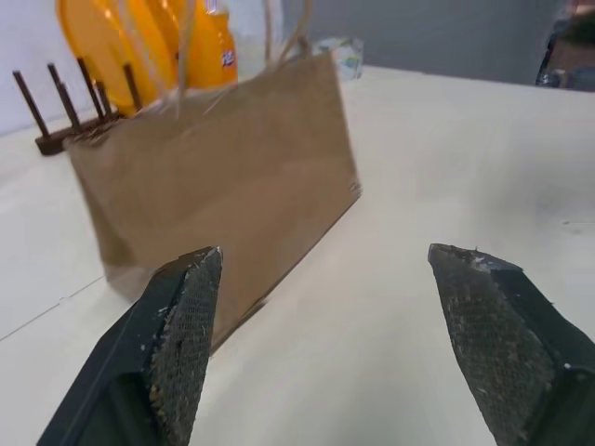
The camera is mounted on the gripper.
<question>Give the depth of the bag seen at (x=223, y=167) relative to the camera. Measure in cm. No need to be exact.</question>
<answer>22 cm</answer>
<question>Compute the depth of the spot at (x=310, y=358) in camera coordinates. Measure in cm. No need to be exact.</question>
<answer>20 cm</answer>
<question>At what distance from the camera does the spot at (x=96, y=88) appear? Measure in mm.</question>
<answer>480 mm</answer>
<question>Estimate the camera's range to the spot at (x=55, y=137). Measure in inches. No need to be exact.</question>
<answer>17 in</answer>
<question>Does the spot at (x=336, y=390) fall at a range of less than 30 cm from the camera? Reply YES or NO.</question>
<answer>YES</answer>
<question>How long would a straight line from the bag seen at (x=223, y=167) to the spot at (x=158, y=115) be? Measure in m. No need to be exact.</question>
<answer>0.05 m</answer>
